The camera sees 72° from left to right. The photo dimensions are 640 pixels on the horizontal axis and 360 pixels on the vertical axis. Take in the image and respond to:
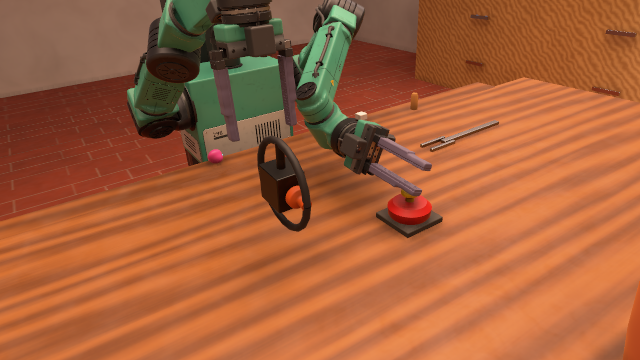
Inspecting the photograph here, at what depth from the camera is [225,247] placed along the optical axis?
0.656m

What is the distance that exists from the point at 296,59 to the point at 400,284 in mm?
715

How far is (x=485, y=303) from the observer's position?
0.531m

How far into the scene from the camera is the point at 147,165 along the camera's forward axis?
2.712 metres

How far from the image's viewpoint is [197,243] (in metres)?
0.669

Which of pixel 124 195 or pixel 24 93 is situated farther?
pixel 24 93

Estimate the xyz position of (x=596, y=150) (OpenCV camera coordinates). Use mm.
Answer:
(552, -59, 880)

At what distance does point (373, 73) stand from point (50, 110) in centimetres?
292.6

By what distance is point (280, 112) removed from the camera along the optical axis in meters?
1.104

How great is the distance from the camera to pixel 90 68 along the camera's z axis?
4529 millimetres

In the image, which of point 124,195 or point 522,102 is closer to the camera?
point 124,195

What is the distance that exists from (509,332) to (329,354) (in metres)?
0.202

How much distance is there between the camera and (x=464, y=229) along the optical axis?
66.6cm

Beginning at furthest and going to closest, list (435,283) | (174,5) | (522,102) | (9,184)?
1. (9,184)
2. (522,102)
3. (174,5)
4. (435,283)

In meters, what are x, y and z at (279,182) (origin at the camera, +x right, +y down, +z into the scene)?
(-0.049, 0.003, 0.533)

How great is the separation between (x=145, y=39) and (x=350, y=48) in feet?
7.677

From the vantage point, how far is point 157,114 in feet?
2.987

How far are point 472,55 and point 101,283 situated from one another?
344.2 cm

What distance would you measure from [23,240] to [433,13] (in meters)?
3.623

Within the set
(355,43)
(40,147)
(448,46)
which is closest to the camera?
(40,147)

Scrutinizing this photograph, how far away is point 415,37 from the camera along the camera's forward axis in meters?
4.926

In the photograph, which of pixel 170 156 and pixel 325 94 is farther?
pixel 170 156

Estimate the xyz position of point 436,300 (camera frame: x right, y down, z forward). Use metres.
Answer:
(0.143, 0.147, 0.539)
